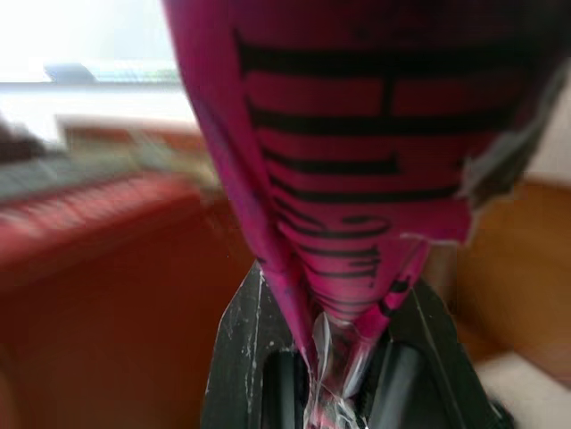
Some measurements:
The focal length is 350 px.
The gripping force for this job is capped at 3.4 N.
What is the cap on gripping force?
3.4 N

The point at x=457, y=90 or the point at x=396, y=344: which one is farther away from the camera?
The point at x=396, y=344.

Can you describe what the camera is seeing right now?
A dark gripper at the bottom of the view is holding a crumpled, shiny pink wrapper with black lettering and lines on it. The background is very blurry, with a large red shape on the left, brown-orange surfaces on the right and a bright area at the upper left.

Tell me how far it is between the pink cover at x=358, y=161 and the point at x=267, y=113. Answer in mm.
13 mm.

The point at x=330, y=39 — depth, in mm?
38 mm.

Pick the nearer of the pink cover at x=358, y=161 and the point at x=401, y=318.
The pink cover at x=358, y=161.

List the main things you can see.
Pink wrapper, black gripper, blurry red and brown shapes

